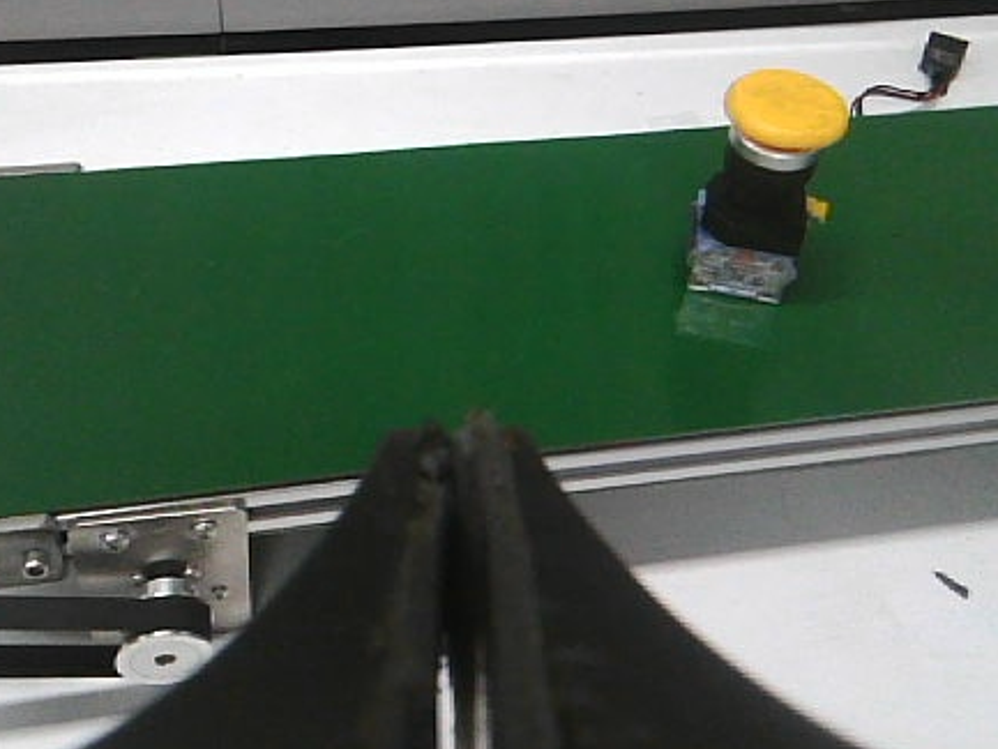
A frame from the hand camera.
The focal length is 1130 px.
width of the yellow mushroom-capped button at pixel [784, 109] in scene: 3.7 cm
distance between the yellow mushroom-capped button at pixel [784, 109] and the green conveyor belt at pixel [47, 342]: 24.1 cm
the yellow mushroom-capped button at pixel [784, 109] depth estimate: 34.5 cm
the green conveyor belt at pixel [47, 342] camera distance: 35.9 cm
